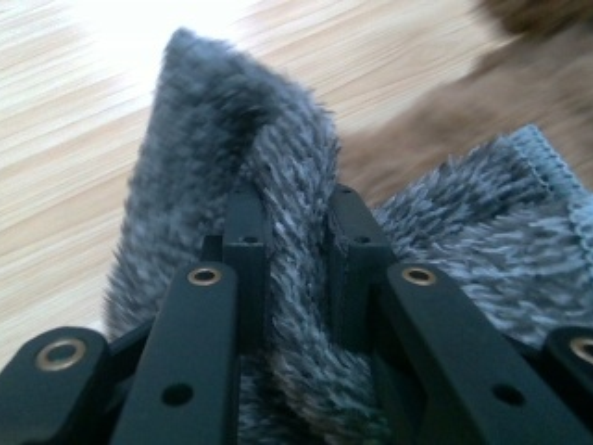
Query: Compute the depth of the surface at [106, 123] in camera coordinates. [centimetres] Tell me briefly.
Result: Measured from the camera, the surface at [106, 123] is 21.4 cm away.
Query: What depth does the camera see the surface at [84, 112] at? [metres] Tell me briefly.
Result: In this image, the depth of the surface at [84, 112] is roughly 0.216 m.
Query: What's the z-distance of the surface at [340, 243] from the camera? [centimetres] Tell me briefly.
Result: In camera coordinates, the surface at [340, 243] has a depth of 8.7 cm.
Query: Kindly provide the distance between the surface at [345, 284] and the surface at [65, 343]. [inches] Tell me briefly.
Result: The surface at [65, 343] lies at a distance from the surface at [345, 284] of about 2.1 in.
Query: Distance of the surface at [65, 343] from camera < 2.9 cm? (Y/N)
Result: N
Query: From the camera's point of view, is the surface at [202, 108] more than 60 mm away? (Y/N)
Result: Y
